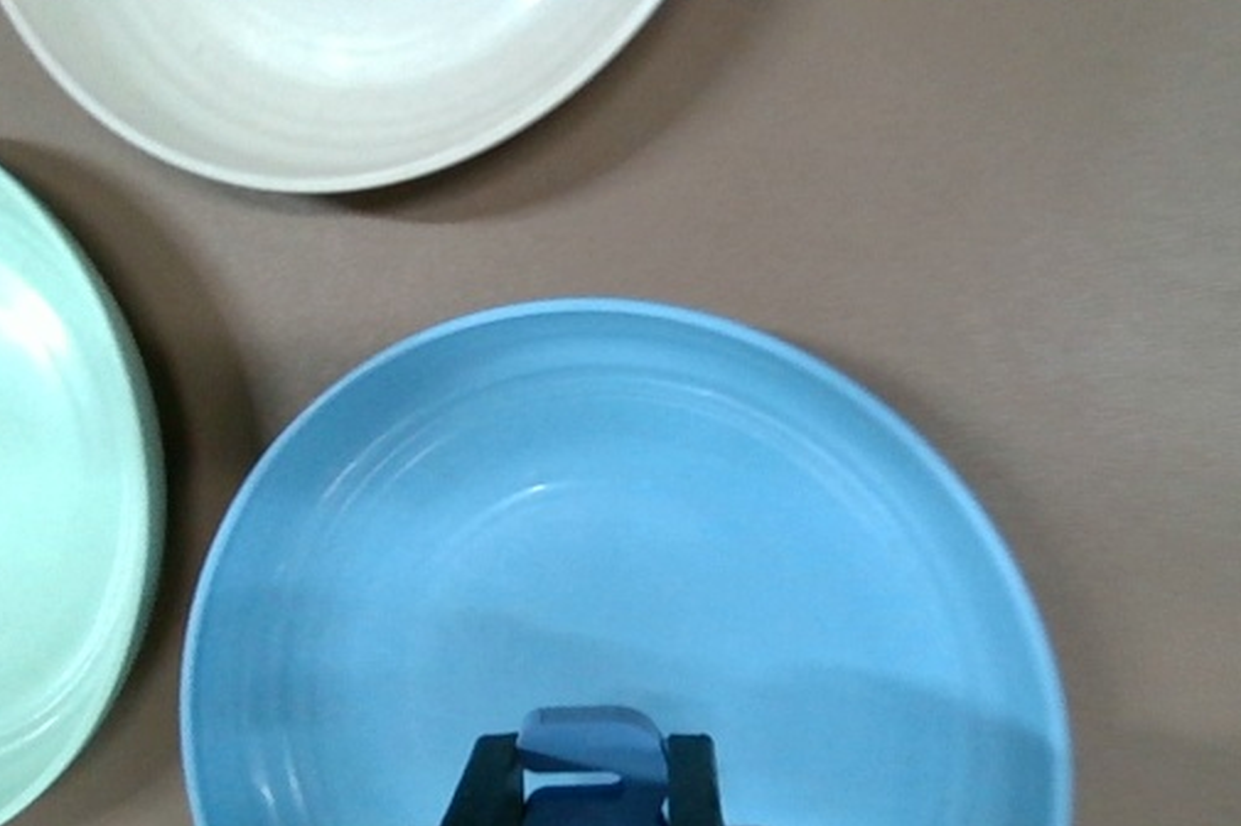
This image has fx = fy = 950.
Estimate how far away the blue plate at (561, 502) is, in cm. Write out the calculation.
Real size: about 18.6 cm
Edge pixels: (200, 588), (1039, 625)
Apparent size = sqrt((1039 - 200)^2 + (625 - 588)^2) = 840 px
Distance = focal length * real size / apparent size = 950 * 18.6 / 840 = 21.0 cm
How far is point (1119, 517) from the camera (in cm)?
20.7
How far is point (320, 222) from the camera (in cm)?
24.2
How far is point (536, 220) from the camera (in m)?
0.230
